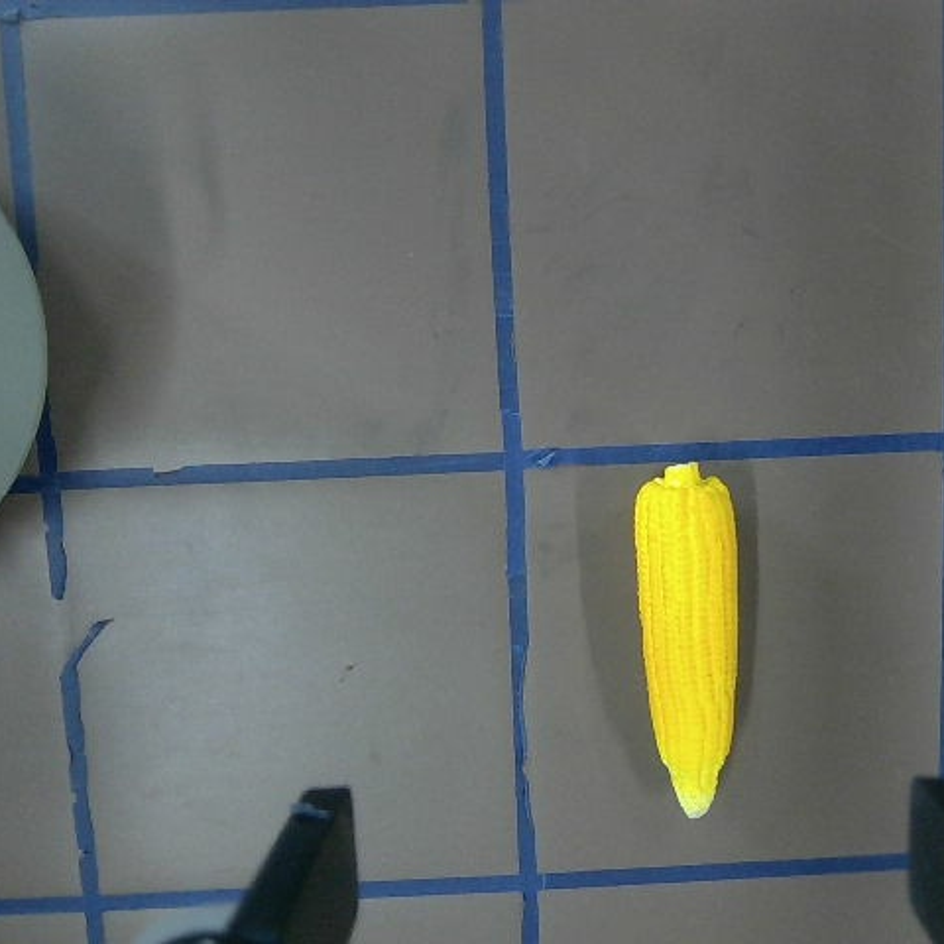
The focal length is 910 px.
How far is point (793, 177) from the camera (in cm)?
47.0
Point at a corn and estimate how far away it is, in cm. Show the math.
Location: (687, 628)
Edges: (683, 465), (698, 817)
Apparent size = sqrt((698 - 683)**2 + (817 - 465)**2) = 352 px
Actual size ~ 18.8 cm
Distance from the camera = focal length * actual size / apparent size = 910 * 18.8 / 352 = 48.6 cm
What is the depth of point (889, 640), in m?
0.50
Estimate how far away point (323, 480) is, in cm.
48.2
